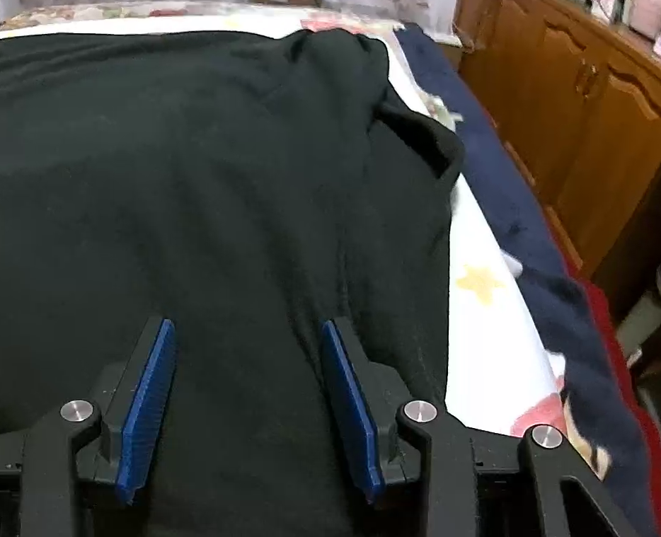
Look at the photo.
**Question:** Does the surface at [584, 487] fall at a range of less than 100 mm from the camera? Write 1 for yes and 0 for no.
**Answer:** 1

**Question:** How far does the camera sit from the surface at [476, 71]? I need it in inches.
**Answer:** 71.0 in.

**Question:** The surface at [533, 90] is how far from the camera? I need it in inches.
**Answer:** 54.6 in.

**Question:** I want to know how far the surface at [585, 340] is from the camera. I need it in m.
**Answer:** 0.503 m.

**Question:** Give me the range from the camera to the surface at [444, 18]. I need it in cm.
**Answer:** 193.6 cm.

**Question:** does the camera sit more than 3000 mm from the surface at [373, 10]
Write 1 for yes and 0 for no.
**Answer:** 0

